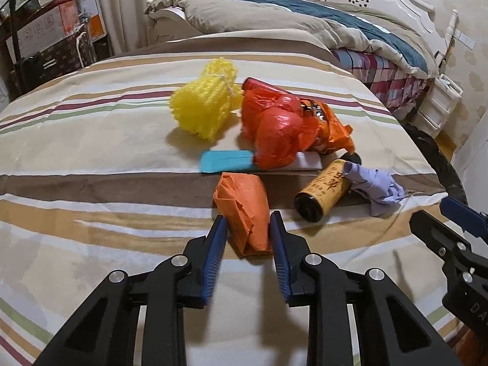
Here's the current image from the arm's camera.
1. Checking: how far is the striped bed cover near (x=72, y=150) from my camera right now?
6.2 inches.
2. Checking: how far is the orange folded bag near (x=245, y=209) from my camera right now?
4.7 inches.
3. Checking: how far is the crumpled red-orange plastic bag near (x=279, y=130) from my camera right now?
5.0 inches.
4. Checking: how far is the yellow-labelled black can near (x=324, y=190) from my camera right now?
5.1 inches.
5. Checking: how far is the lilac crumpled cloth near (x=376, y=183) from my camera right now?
5.2 inches.
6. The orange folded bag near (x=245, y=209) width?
1.1 inches.
